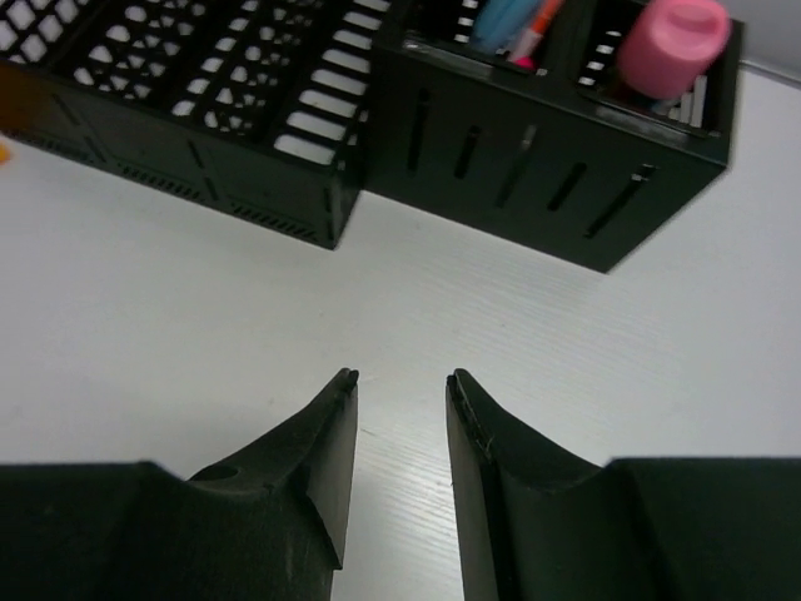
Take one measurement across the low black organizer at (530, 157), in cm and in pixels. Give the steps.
Physical size: about 18.5 cm
Edges: (369, 110), (729, 147)
Size in the image = sqrt((729 - 369)^2 + (147 - 110)^2) = 362 px
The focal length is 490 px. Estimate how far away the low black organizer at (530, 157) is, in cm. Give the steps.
Depth = focal length * physical size / size in the image = 490 * 18.5 / 362 = 25.0 cm
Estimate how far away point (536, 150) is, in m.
0.266
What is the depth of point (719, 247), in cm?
37.3
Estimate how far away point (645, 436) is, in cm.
31.6
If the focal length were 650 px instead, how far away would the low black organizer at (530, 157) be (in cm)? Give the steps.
Depth = focal length * physical size / size in the image = 650 * 18.5 / 362 = 33.2 cm
